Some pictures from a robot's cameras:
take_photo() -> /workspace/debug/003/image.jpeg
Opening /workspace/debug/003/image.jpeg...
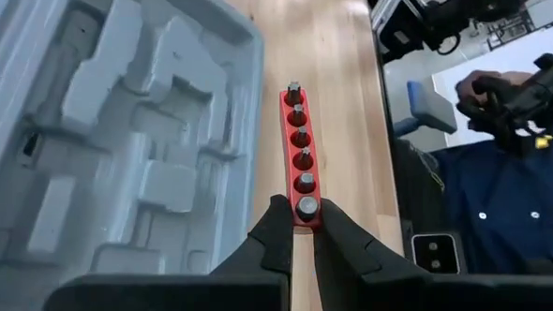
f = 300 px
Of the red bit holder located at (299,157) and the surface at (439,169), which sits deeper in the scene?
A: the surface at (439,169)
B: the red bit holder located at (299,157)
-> A
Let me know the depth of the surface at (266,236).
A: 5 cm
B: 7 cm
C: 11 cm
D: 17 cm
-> B
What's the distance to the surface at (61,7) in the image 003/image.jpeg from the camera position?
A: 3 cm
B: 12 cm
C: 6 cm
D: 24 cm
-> B
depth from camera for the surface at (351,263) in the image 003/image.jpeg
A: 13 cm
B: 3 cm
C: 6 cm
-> C
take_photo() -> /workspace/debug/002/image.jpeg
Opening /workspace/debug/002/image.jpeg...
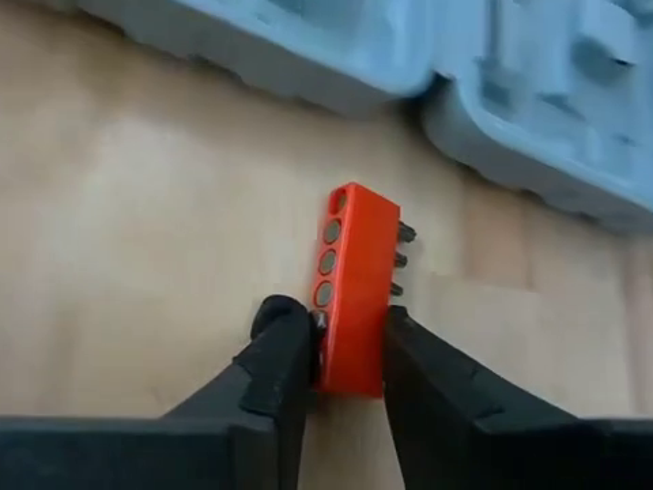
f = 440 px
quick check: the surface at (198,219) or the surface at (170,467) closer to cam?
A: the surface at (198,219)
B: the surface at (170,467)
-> B
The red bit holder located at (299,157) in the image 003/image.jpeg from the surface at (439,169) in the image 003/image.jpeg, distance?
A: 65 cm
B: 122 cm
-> A
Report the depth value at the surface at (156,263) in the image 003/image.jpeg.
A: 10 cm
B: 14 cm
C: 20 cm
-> B
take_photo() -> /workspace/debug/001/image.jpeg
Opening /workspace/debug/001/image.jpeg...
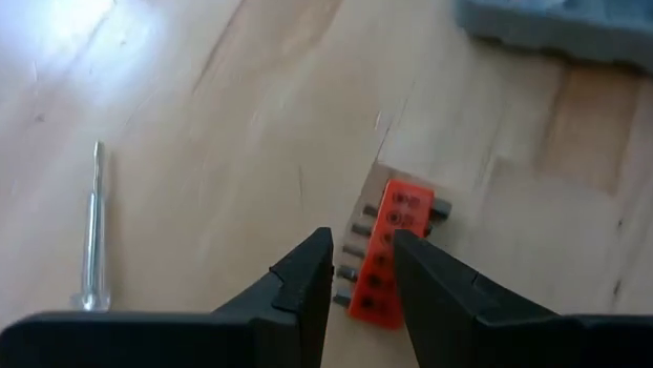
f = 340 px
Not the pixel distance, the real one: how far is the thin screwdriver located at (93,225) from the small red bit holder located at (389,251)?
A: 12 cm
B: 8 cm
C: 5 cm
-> A
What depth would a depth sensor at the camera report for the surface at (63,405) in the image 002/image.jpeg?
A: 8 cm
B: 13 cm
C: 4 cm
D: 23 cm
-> A
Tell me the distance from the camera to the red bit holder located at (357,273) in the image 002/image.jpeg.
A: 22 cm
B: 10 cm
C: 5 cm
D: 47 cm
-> B
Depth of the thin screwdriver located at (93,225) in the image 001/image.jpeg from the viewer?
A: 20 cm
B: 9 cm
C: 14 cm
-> C
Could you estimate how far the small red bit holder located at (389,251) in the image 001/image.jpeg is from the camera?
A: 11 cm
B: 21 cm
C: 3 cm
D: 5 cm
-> A
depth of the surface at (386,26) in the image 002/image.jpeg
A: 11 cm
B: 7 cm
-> A
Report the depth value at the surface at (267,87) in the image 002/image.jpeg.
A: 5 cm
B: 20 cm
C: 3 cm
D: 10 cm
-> D
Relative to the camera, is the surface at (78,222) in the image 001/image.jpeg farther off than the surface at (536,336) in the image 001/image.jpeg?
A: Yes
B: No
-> A
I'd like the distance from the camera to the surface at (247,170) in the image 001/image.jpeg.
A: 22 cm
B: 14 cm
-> B
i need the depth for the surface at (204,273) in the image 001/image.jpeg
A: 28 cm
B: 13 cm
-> B
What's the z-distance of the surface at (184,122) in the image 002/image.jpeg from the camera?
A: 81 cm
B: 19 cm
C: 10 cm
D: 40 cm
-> C
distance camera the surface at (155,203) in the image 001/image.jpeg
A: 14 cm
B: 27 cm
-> A
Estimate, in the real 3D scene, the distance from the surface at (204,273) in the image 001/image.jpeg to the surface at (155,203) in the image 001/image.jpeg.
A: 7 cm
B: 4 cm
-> B
